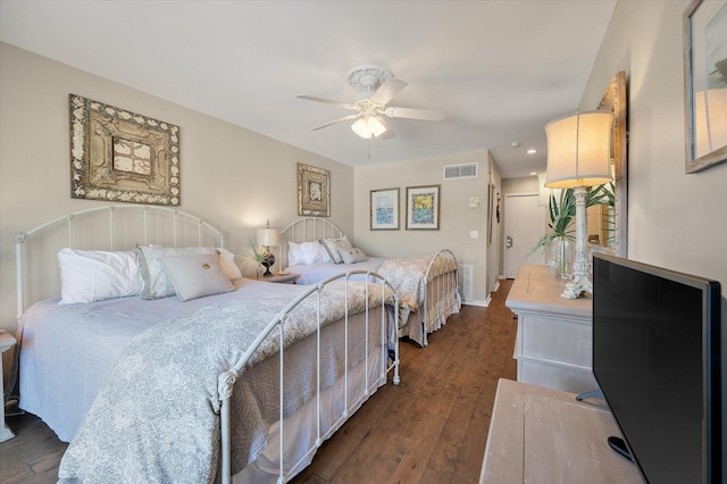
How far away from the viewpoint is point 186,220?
3000mm

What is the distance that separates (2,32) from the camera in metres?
1.86

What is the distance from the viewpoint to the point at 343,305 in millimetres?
1696

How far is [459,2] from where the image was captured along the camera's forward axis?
1620 millimetres

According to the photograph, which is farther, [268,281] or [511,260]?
[511,260]

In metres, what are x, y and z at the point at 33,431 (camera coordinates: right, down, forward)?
(-1.99, 1.14, 1.77)

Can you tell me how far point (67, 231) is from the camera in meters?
2.25

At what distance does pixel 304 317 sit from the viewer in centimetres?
144

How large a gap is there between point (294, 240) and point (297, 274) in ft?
2.66

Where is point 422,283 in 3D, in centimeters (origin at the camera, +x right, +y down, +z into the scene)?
(61, 43, 304)

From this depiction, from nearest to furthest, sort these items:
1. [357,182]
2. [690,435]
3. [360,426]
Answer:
[690,435] < [360,426] < [357,182]

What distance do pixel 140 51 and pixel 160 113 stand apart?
79 centimetres

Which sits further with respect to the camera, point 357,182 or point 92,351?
point 357,182

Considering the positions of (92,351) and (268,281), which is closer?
(92,351)

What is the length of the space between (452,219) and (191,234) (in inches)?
148

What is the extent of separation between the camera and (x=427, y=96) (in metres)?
2.71

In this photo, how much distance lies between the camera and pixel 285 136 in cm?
389

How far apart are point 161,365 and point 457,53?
2.46m

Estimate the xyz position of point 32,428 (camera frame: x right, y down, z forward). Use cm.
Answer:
(-202, 114, 179)

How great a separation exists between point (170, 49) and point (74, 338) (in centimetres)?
191

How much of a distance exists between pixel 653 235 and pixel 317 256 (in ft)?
11.8

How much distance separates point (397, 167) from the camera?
5.31 metres

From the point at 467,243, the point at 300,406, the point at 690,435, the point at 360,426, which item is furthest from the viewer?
the point at 467,243
